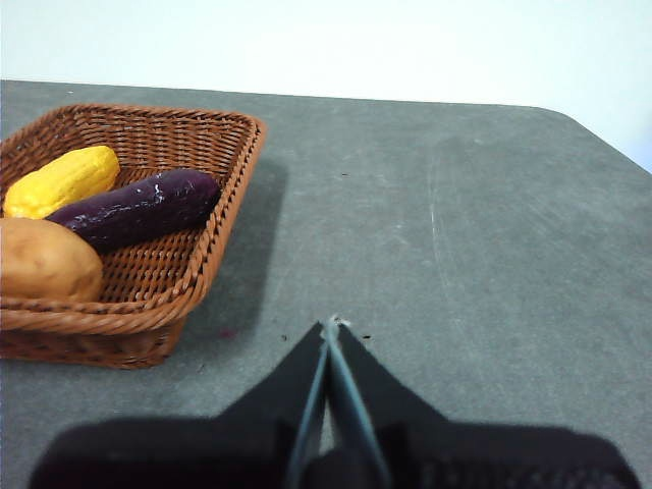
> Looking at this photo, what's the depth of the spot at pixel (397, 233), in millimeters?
400 millimeters
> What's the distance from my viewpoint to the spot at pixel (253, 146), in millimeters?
383 millimeters
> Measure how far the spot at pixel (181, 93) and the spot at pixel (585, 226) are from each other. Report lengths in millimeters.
558 millimeters
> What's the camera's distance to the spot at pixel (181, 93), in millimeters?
677 millimeters
